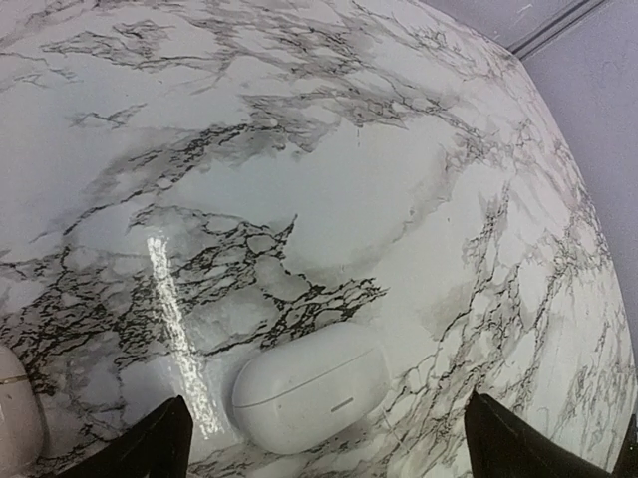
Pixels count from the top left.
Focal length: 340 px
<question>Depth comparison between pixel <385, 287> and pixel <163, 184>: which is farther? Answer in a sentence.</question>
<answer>Pixel <385, 287> is further away.</answer>
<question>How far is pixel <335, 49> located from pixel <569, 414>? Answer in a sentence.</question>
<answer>It comes to 379 mm.</answer>
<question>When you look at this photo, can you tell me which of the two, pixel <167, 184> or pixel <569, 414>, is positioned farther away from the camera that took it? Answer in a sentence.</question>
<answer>I think pixel <569, 414>.</answer>
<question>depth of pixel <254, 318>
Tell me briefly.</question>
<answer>About 129 mm.</answer>
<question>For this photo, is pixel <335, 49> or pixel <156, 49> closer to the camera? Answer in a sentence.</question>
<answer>That's pixel <156, 49>.</answer>
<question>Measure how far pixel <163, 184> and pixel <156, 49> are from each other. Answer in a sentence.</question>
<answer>I get 83 mm.</answer>
